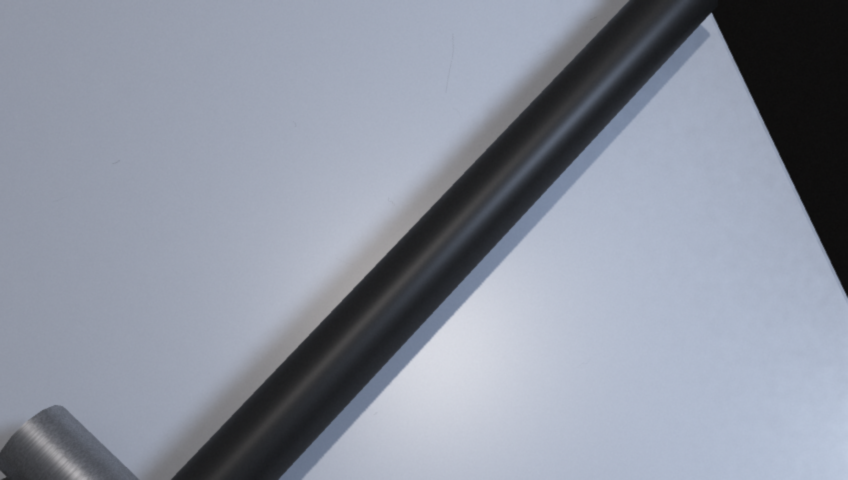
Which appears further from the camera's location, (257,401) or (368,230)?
(368,230)

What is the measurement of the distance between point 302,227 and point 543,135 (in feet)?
0.29

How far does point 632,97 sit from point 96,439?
0.21 meters

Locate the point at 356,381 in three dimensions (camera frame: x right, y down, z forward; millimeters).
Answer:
(-21, 45, 399)

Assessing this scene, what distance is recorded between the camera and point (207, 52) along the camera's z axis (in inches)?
18.24

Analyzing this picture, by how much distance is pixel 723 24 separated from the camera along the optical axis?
2.524 feet

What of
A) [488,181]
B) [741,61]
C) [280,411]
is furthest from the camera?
[741,61]

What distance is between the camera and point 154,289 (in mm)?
432

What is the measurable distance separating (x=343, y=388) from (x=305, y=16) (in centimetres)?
14.9

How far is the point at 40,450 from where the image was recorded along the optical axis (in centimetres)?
38.4

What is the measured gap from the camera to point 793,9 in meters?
0.67

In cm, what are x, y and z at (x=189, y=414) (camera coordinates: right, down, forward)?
(-7.7, 5.8, 41.7)

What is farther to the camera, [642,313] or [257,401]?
[642,313]

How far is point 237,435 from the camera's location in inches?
15.27

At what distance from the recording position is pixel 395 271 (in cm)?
40.6

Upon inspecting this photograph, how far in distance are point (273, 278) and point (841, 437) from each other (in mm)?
197

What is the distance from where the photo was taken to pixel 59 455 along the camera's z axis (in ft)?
1.26

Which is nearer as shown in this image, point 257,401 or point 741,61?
point 257,401

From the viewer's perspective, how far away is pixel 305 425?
39.2 centimetres

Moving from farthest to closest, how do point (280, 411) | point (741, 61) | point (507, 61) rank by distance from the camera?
point (741, 61) > point (507, 61) > point (280, 411)

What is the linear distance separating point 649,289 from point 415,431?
94mm

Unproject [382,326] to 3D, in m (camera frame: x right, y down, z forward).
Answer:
(-0.013, 0.027, 0.401)

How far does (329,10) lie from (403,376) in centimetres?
14.2
